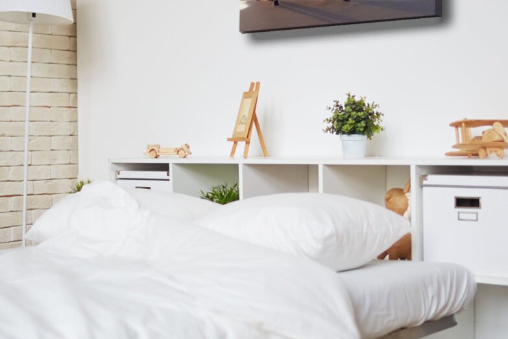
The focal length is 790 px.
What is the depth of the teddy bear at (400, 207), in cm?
273.6
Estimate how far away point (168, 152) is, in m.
3.400
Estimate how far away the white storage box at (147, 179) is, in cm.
336.5
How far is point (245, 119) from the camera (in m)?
3.264
